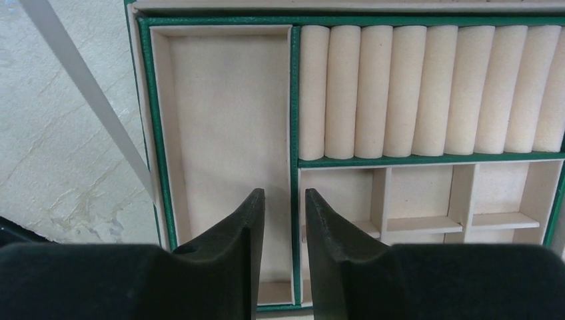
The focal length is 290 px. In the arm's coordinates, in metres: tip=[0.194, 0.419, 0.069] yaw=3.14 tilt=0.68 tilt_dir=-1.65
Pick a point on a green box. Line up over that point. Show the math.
Green box: at (294, 100)
Where the gripper would land: (284, 194)
Gap right in the picture ≈ 0.004 m
Gap up in the picture ≈ 0.047 m
Picture right, in the arm's axes = (cos(yaw), sin(yaw)) = (cos(3.14), sin(3.14)) = (-1.000, 0.002)
Picture up, in the arm's axes = (-sin(yaw), cos(yaw)) = (-0.002, -1.000)
Move = gap right × picture right + gap up × picture up = 0.004 × (-1.000, 0.002) + 0.047 × (-0.002, -1.000) = (-0.004, -0.047) m
Goal = tip + move = (0.194, 0.419) + (-0.004, -0.047) = (0.190, 0.372) m
Length of the move = √((-0.004)² + (-0.047)²) = 0.047 m
Lined up before the move (within 0.02 m)? 0.047 ≥ 0.02, so no
